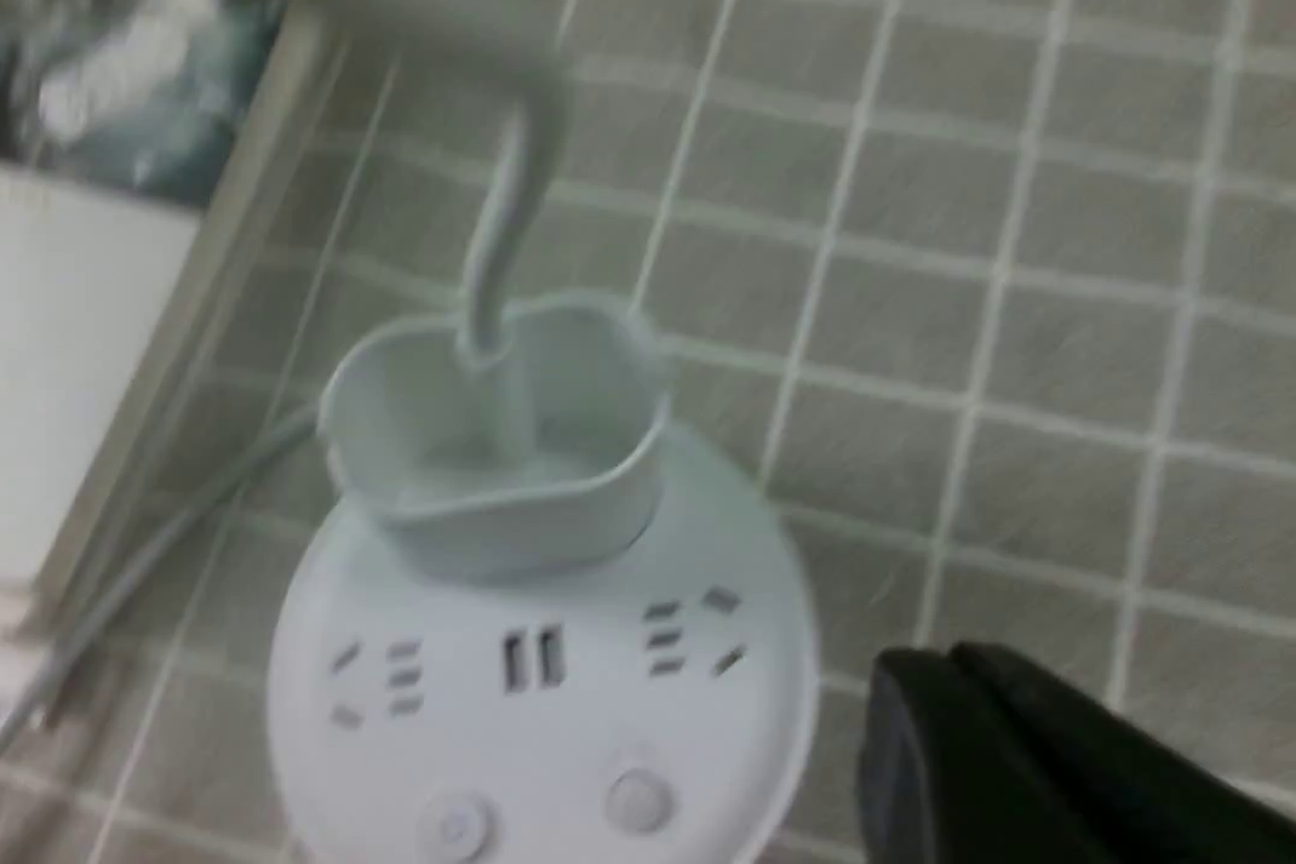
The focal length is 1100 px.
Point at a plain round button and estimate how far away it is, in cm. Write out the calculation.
Location: (458, 819)
Opposite edges: (419, 828), (492, 828)
Size in the image = 492 − 419 = 73 px
Real size ≈ 1.7 cm
Depth = focal length × real size / size in the image = 1100 × 1.7 / 73 = 25.6 cm
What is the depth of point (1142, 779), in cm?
7.4
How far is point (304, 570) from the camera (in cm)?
27.8
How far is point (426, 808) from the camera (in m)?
0.254
